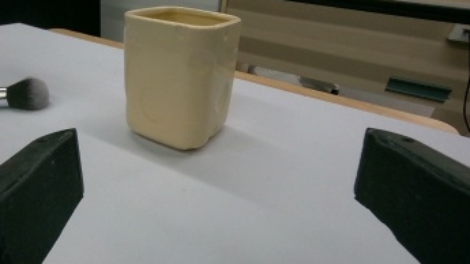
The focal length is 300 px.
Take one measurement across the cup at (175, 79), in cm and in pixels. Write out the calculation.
Physical size ≈ 13.3 cm
Opposite edges: (167, 145), (184, 8)
Size in pixels = √((184 − 167)² + (145 − 8)²) = 138 px
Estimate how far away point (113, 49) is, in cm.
52.7
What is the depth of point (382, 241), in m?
0.193
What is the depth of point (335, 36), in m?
1.278
